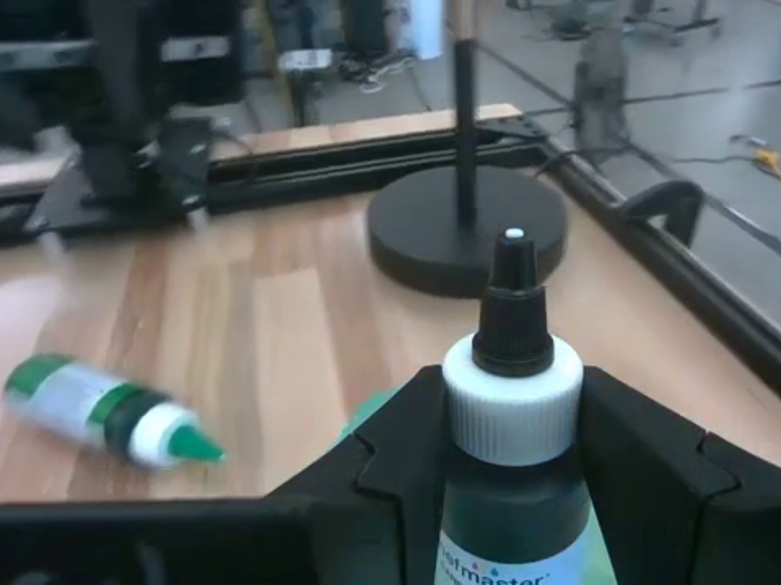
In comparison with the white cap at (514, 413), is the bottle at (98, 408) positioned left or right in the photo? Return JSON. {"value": "left"}
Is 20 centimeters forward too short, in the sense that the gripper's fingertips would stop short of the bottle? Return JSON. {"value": false}
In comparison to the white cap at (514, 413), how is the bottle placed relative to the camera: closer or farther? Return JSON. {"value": "farther"}
